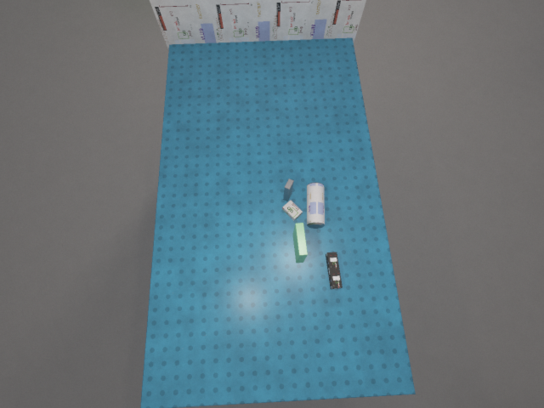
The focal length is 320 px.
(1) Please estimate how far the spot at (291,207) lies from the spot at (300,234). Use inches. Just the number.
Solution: 5.7
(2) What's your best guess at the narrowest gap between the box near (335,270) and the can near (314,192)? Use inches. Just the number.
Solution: 3.1
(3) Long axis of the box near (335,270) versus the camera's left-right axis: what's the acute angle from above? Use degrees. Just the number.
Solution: 85
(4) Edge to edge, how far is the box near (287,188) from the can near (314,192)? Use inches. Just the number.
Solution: 1.8
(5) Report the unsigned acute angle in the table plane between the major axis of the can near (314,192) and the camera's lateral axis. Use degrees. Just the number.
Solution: 88
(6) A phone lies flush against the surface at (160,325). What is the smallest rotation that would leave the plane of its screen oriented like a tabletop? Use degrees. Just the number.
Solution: 0
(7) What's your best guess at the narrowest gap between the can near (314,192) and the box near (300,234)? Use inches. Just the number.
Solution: 1.1
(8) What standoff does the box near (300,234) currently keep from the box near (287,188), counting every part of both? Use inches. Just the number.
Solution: 4.2
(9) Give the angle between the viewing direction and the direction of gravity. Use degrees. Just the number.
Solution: 20
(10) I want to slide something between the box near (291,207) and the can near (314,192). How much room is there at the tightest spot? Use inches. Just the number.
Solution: 0.5
